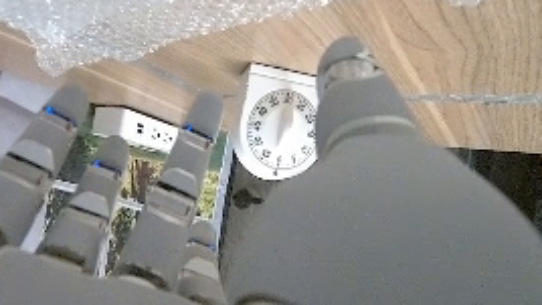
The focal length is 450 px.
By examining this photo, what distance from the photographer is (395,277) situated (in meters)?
0.052

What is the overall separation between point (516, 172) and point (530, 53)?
4.510 ft

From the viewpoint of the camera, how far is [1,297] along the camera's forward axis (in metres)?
0.059

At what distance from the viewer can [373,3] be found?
0.260 m

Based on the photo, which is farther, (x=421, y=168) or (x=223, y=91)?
(x=223, y=91)

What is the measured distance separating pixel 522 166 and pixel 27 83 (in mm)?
1447

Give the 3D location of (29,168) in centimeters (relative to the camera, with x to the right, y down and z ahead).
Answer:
(-6.6, 0.4, 11.4)

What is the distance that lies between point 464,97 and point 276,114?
0.157 meters

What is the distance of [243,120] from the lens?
388 millimetres

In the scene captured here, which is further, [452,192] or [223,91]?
[223,91]

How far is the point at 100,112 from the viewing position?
70.0cm

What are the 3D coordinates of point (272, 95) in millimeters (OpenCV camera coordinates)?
(-2, -44, 392)

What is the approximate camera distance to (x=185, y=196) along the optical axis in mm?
137

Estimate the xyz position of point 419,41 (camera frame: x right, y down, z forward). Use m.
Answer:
(0.091, -0.064, 0.304)

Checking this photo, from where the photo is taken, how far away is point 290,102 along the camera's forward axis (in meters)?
0.395

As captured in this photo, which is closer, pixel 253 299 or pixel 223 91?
pixel 253 299

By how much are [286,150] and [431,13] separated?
0.165 m

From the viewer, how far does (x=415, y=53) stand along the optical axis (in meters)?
0.326

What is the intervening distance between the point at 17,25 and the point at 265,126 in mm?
209

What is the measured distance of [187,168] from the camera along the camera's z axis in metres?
0.145

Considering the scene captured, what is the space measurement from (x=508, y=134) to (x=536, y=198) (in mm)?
1094
